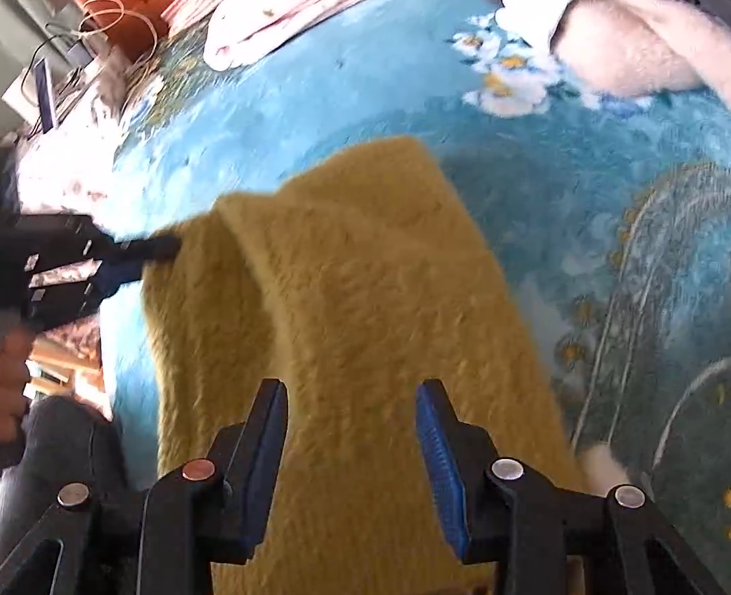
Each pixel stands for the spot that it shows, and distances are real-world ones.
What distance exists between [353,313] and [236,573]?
0.408ft

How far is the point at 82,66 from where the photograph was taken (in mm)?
702

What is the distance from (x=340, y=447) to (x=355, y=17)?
21.30 inches

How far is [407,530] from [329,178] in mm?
201

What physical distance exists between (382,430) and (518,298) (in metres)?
0.121

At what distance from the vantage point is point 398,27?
1.399 feet

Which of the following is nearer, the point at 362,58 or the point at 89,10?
the point at 362,58

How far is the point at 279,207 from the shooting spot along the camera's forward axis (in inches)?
8.44

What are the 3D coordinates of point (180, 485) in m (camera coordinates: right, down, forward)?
(-0.035, 0.037, 0.070)

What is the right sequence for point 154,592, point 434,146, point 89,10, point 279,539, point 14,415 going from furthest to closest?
point 89,10 → point 434,146 → point 14,415 → point 279,539 → point 154,592

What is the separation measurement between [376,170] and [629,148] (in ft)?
0.595

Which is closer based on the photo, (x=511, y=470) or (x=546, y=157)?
(x=511, y=470)

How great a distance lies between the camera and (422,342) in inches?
6.71

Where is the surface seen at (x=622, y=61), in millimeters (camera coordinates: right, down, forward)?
(198, -176, 238)

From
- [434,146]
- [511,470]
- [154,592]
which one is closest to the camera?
[154,592]

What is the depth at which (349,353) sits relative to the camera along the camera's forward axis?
166 mm

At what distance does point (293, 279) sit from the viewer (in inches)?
7.15

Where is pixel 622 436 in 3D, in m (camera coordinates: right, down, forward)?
(0.129, 0.070, 0.174)

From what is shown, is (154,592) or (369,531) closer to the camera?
(154,592)

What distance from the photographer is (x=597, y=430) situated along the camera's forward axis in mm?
182

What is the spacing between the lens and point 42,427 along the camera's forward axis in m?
0.273

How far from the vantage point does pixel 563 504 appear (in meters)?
0.071

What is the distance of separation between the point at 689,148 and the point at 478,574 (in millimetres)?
293
